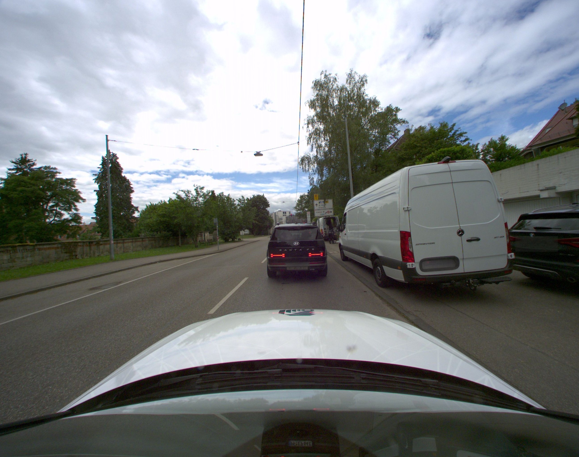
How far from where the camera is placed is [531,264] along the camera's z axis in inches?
152

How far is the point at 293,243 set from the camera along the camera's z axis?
6.03m

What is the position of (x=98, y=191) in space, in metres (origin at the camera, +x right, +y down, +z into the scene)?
(-39.67, -7.21, 44.02)

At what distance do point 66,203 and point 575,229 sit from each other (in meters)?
58.2

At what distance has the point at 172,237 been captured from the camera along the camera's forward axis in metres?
29.1

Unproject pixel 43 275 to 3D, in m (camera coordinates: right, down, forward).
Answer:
(-11.12, 2.14, 9.64)

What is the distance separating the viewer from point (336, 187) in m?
20.0

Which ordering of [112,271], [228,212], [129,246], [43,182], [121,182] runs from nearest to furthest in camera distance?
1. [112,271]
2. [129,246]
3. [228,212]
4. [43,182]
5. [121,182]

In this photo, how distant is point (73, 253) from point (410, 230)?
67.6 ft

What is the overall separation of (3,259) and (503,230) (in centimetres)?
2030

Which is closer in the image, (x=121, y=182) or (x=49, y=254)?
(x=49, y=254)

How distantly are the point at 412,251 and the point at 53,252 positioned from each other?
782 inches

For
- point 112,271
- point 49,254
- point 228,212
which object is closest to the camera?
point 112,271

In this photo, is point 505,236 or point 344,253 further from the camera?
point 344,253

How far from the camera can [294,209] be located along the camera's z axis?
2490 inches

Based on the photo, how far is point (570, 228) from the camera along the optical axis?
377 cm

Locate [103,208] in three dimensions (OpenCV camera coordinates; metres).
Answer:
(-37.82, -3.65, 43.09)

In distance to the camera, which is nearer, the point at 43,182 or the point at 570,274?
the point at 570,274

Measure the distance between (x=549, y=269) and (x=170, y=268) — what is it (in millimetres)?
12589

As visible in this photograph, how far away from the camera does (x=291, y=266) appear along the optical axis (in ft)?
20.3

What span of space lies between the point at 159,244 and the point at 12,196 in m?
26.8

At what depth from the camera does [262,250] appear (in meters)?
16.5

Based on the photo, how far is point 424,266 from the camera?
3.93m
